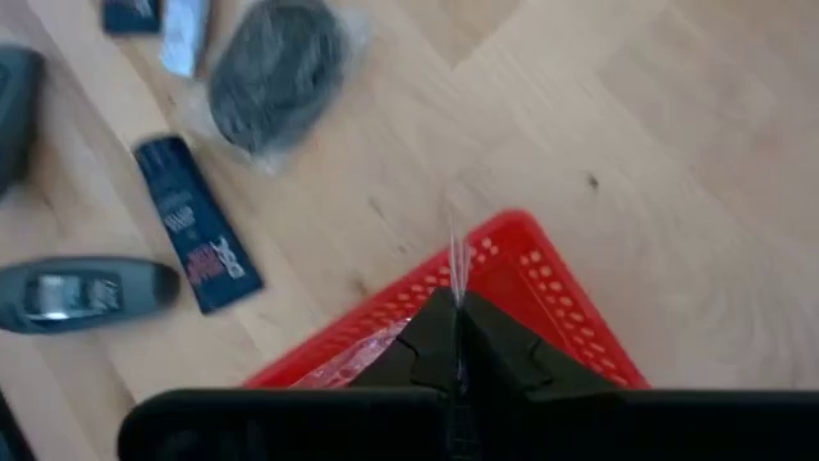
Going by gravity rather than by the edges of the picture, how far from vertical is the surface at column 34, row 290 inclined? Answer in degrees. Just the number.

75

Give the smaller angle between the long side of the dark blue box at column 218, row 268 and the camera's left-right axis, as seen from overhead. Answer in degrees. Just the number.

64

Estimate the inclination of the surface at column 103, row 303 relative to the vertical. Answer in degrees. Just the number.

63

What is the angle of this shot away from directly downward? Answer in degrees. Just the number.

15

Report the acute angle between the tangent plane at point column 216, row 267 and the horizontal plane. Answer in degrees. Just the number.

15

